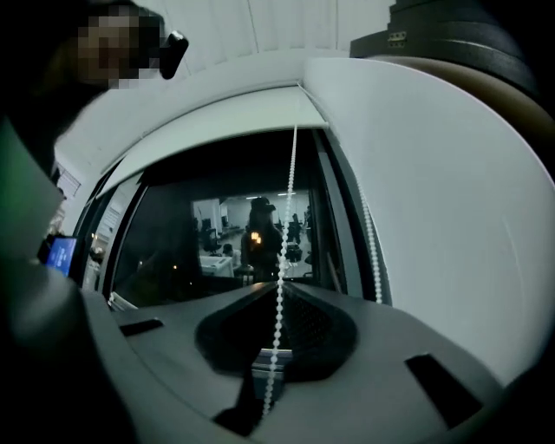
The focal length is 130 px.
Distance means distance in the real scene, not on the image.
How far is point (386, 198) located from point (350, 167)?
0.506ft

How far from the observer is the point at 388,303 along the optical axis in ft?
0.52

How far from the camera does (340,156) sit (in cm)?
33.2

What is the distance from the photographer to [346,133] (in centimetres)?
30.9

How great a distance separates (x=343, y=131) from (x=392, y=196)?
268 mm

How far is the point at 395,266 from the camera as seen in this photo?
16.2 centimetres

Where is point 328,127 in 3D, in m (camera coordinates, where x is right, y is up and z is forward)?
(0.189, 0.351, 0.417)

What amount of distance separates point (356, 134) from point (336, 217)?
0.21m

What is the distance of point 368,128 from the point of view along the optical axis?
0.675ft

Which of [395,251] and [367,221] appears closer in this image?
[395,251]

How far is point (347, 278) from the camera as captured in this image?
0.21m

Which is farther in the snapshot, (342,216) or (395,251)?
(342,216)

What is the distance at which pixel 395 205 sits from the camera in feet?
0.55

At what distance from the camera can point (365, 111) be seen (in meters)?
0.20

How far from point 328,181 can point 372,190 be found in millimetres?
119

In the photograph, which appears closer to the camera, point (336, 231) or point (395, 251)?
point (395, 251)

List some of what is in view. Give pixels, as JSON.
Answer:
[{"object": "white roller housing", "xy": [217, 114]}, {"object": "chain", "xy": [289, 191]}]

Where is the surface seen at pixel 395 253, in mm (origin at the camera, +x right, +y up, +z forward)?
(189, -55, 166)
